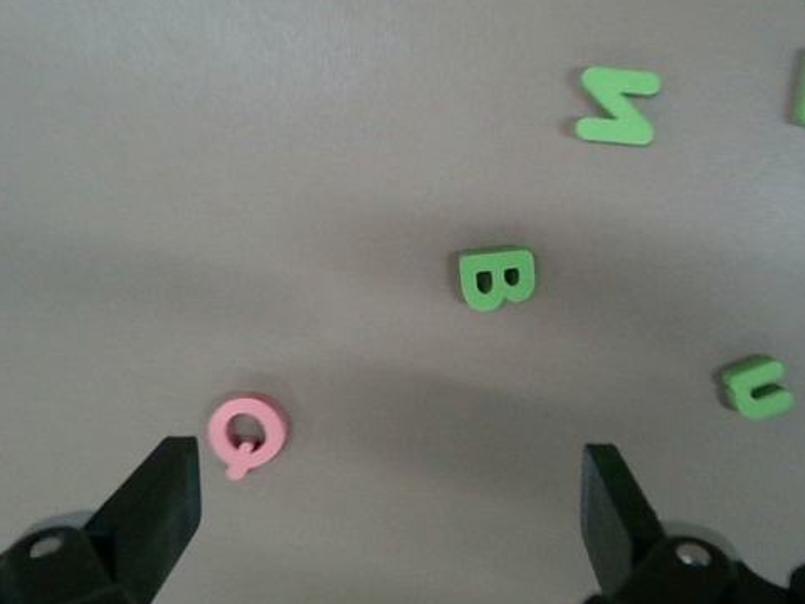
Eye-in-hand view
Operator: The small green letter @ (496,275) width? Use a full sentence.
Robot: The estimated width of the small green letter @ (496,275) is 32 millimeters.
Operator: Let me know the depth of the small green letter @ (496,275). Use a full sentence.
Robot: The estimated depth of the small green letter @ (496,275) from the camera is 277 millimeters.
